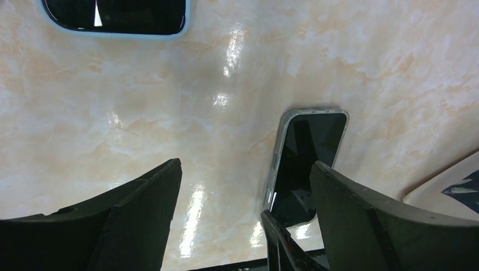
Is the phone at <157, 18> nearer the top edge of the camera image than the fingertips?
yes

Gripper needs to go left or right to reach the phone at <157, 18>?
left

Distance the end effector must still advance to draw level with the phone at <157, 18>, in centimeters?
6.1

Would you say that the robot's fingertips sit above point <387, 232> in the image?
yes

